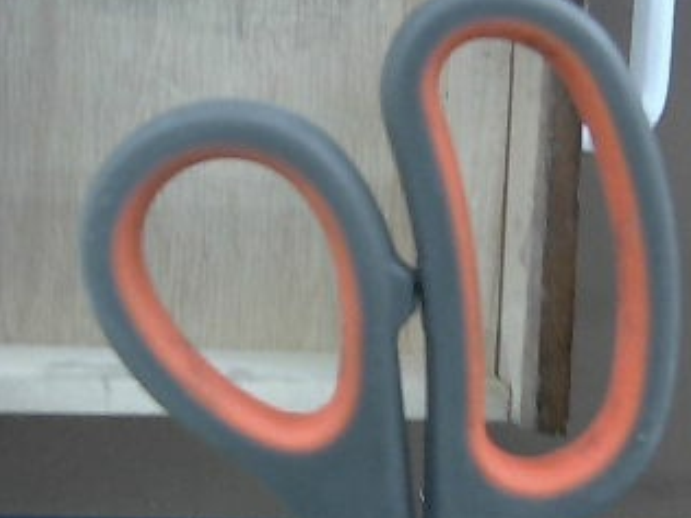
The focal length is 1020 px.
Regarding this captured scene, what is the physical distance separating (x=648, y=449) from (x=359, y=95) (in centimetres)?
18.8

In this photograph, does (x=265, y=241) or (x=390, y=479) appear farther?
(x=265, y=241)

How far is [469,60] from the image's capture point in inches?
11.57

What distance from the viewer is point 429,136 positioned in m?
0.141

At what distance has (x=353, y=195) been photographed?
14.0cm

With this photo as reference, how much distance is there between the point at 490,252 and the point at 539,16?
15.5 centimetres

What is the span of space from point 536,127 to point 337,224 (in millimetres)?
135

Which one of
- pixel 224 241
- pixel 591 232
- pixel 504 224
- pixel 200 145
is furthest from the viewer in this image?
pixel 591 232

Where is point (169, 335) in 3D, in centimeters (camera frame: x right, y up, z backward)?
(-2.5, -1.1, -14.3)

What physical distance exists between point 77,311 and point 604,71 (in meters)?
0.208

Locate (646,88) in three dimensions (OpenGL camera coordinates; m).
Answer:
(0.106, 0.060, -0.358)

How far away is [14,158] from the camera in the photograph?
0.999 feet

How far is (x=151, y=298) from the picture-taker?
144 millimetres

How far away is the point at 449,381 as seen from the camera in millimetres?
142

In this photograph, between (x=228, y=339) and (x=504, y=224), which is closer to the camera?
(x=504, y=224)

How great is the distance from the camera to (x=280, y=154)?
0.139m

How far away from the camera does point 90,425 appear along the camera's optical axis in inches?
17.35

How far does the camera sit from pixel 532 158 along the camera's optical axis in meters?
0.264

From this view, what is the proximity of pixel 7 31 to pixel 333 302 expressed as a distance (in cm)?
12.7

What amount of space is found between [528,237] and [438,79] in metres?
0.130

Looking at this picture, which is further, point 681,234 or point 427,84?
point 681,234

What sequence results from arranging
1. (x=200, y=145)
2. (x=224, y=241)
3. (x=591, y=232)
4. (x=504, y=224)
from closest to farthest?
(x=200, y=145), (x=504, y=224), (x=224, y=241), (x=591, y=232)

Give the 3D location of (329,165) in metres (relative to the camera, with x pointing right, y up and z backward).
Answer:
(-0.002, 0.013, -0.139)
